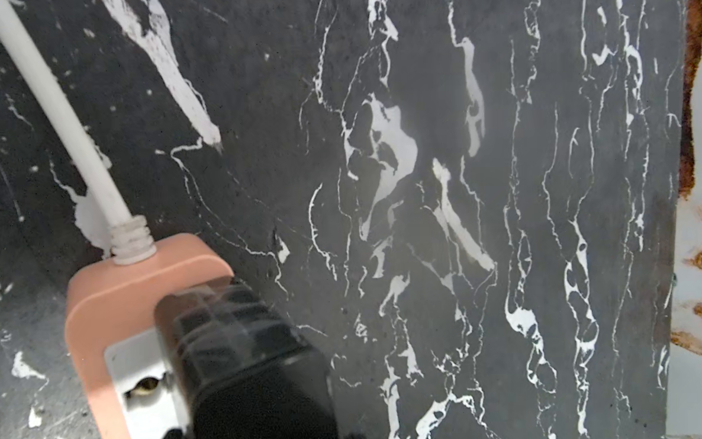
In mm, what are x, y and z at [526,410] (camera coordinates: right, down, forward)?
(105, 112, 272)

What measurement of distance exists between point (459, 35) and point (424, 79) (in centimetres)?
2.7

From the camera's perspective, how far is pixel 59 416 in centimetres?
11.2

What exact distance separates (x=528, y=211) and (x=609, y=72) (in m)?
0.093

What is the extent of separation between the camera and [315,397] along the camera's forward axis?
7.5cm

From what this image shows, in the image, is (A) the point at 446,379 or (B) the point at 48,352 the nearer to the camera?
(B) the point at 48,352

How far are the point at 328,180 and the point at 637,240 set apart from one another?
0.255m

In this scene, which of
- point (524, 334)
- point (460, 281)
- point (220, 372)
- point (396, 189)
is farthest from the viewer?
point (524, 334)

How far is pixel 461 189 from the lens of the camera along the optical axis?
20.8cm

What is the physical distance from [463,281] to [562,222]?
8.2 cm

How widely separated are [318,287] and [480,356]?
119mm

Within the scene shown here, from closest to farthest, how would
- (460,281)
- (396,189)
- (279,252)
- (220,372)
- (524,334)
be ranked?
(220,372), (279,252), (396,189), (460,281), (524,334)

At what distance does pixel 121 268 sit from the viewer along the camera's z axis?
10.4 cm

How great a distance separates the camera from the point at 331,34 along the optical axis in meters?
0.154

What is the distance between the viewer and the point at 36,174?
101 mm

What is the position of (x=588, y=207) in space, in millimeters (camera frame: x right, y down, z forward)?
(139, -6, 276)

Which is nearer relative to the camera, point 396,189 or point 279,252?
point 279,252

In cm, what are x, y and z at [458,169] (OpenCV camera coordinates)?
(4.8, -2.2, 20.5)

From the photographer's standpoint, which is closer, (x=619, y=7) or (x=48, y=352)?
(x=48, y=352)

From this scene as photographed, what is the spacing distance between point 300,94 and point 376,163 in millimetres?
44

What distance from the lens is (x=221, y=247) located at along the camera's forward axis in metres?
0.138

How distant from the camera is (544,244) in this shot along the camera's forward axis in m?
0.256

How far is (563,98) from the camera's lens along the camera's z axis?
24.5 cm
